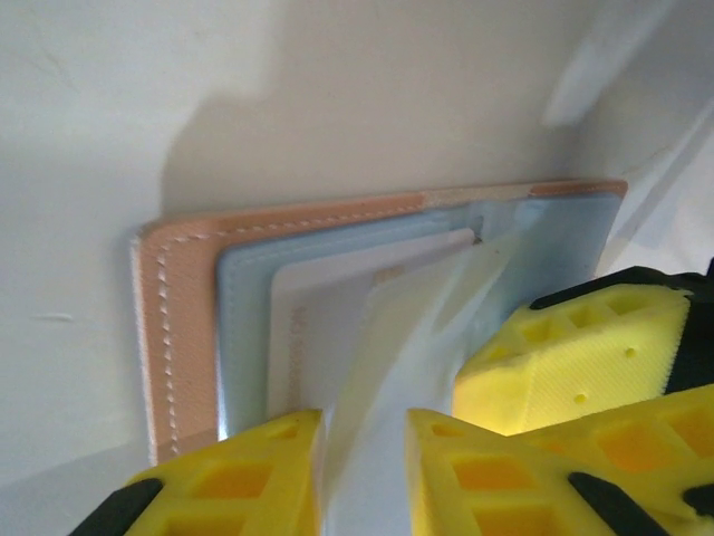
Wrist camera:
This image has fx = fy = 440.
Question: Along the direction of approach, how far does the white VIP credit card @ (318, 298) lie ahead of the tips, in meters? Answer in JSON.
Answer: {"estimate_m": 0.008}

